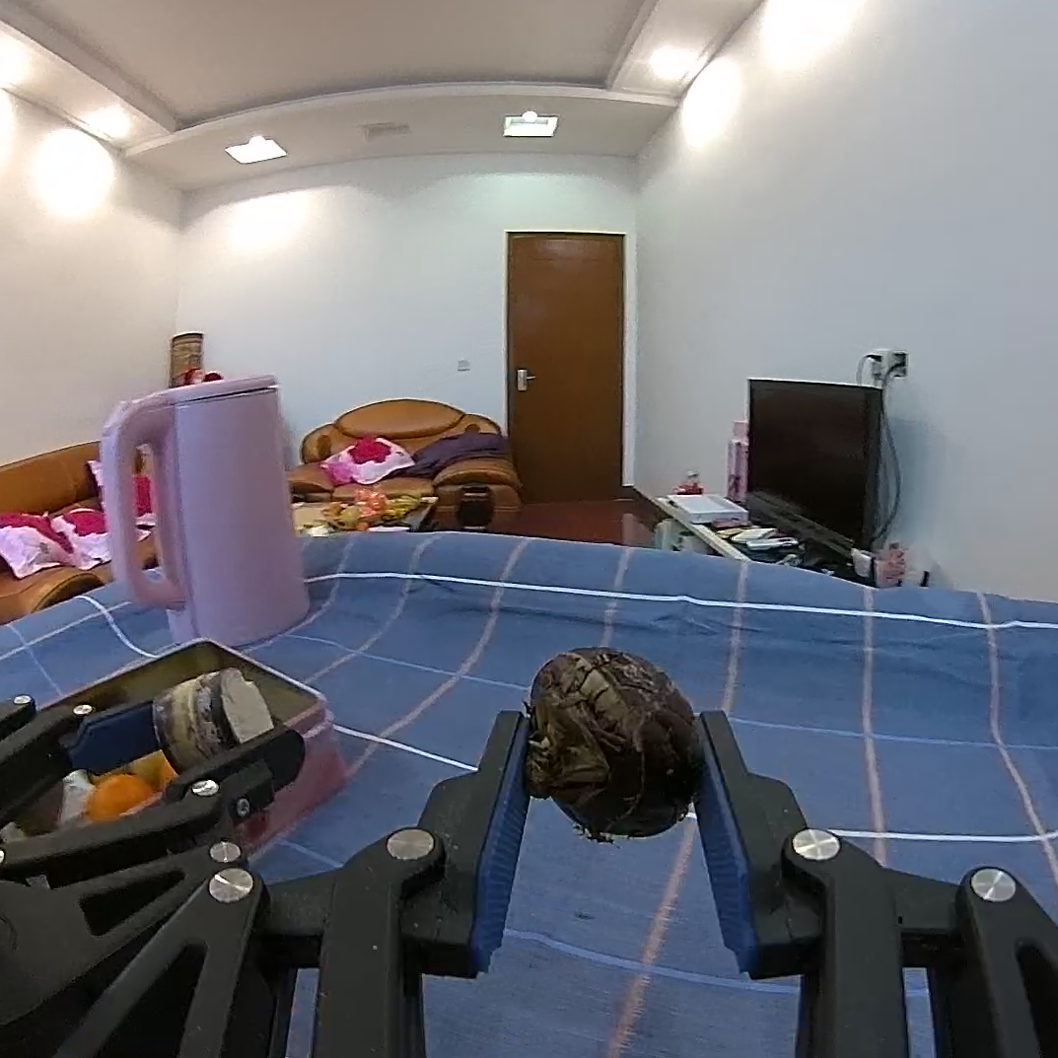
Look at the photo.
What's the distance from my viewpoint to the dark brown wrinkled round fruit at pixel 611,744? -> 4.0 in
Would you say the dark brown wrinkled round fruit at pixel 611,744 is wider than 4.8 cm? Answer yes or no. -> no
